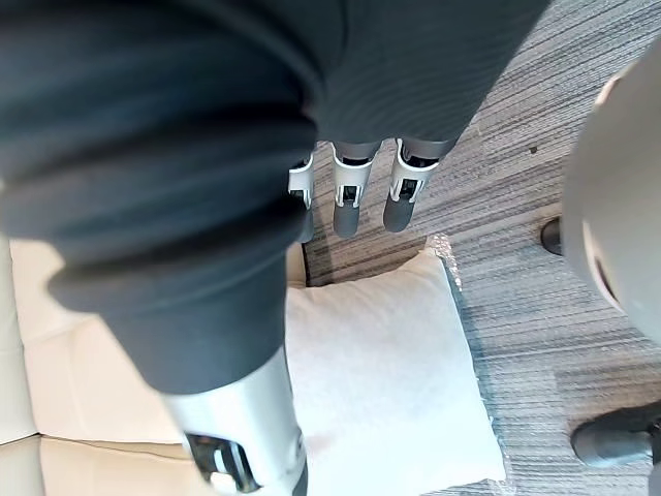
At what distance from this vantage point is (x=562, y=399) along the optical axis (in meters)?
0.505

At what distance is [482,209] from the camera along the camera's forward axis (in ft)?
1.825

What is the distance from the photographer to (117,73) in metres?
0.039

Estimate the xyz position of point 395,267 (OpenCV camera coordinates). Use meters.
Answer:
(0.144, 0.014, 0.632)

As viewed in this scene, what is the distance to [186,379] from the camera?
66 mm

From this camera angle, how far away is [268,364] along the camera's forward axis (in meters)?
0.073

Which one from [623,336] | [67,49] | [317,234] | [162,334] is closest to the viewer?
[67,49]

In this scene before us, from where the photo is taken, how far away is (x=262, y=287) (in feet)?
0.217

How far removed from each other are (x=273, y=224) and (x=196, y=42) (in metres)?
0.031

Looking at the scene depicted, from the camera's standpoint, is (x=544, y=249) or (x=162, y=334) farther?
(x=544, y=249)

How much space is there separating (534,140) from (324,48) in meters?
0.603

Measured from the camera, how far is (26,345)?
681 mm

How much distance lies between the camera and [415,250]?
612 mm

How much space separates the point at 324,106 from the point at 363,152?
0.064 metres

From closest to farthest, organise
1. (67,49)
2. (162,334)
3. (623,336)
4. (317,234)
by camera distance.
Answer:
(67,49) → (162,334) → (623,336) → (317,234)

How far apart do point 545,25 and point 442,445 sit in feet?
2.264

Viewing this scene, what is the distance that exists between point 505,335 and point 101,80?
0.624m

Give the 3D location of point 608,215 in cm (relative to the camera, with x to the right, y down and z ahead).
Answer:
(13.7, -2.2, 15.0)

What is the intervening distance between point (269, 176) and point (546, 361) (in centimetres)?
61.8

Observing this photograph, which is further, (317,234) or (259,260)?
(317,234)

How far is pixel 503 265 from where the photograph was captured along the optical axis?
1.776 ft

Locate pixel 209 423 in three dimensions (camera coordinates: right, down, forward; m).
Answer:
(-0.026, 0.037, 0.071)
